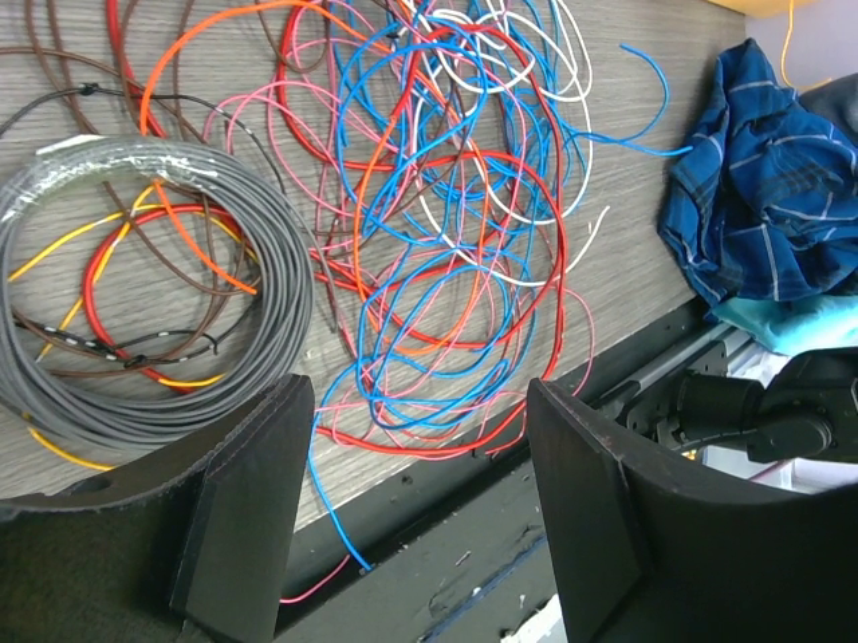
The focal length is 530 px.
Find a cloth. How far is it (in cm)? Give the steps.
Location: (758, 224)
Endpoints: (758, 48), (758, 299)
Apparent size = 299 - 48 = 251 px
Real size ~ 23.7 cm
Distance from the camera = focal length * real size / apparent size = 530 * 23.7 / 251 = 50.0 cm
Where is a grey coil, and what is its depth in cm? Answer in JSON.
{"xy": [75, 414], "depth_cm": 17.5}
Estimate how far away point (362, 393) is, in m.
0.246
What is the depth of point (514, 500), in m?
0.345
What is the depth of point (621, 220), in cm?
42.0
